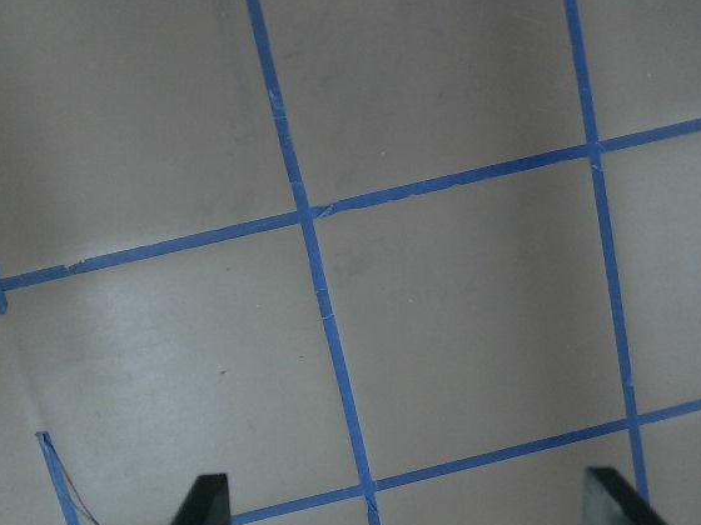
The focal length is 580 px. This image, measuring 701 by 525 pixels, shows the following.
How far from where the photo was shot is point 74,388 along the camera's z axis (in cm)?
47.3

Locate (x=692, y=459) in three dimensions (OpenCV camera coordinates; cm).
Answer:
(30.7, 17.7, 51.2)

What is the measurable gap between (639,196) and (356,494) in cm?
34.5

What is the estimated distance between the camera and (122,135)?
1.470ft

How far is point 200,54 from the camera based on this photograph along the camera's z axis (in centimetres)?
44.3

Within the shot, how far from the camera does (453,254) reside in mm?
474

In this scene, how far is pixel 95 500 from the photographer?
1.599ft

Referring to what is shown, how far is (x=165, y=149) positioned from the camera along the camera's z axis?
1.480 ft

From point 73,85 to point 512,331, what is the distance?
39.6 cm

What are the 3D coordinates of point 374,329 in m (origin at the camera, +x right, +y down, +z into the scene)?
(0.020, 0.055, 0.479)

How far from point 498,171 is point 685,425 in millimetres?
283

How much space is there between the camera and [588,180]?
0.471 metres

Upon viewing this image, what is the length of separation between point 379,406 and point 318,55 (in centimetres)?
28.7

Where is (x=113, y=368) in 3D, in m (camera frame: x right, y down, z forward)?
(-0.192, 0.086, 0.473)

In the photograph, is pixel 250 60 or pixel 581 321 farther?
pixel 581 321

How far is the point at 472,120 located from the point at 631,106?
0.130 metres

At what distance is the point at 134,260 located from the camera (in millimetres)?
462

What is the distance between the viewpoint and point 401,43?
17.67 inches

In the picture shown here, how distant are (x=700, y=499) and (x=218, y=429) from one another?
436mm

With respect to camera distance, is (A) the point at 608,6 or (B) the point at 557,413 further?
(B) the point at 557,413
